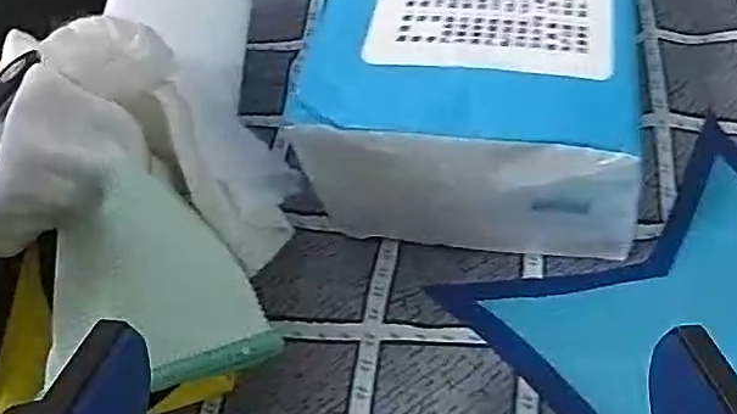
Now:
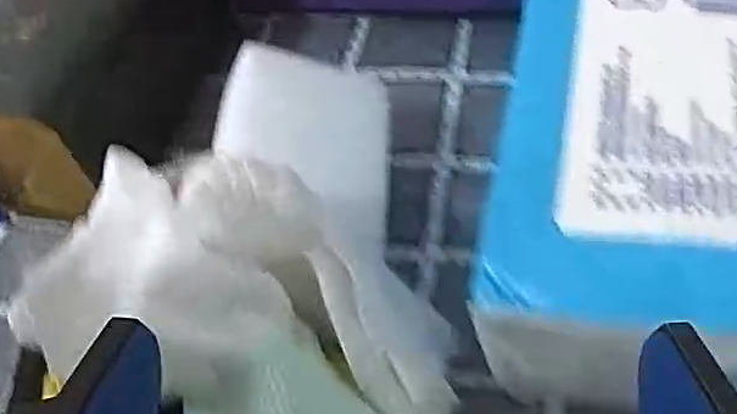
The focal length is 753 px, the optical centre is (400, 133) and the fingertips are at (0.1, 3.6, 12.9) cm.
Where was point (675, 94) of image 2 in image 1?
out of view
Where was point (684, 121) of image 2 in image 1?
out of view
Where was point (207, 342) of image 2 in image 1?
[67, 163]
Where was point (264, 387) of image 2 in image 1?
[112, 201]
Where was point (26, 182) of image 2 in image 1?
out of view
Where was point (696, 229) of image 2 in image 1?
[487, 60]
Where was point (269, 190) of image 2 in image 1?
[127, 40]
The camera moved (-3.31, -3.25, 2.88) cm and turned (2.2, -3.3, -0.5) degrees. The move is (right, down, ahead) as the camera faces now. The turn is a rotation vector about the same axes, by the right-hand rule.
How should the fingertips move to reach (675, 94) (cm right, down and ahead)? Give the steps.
Match in image 1: out of view, so can't triangulate
Depth ≈ 18.3 cm
Right of the camera ≈ 7.0 cm
Down from the camera ≈ -1.0 cm
From the fingertips = (right, down, depth) - fingertips = (7.0, -1.0, 18.3) - (0.1, 3.6, 12.9) = (6.9, -4.6, 5.4) cm
Between the fingers? no
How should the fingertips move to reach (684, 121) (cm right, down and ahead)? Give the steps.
Match in image 1: out of view, so can't triangulate
Depth ≈ 17.7 cm
Right of the camera ≈ 7.0 cm
Down from the camera ≈ -0.3 cm
From the fingertips = (right, down, depth) - fingertips = (7.0, -0.3, 17.7) - (0.1, 3.6, 12.9) = (6.9, -3.9, 4.8) cm
Between the fingers? no
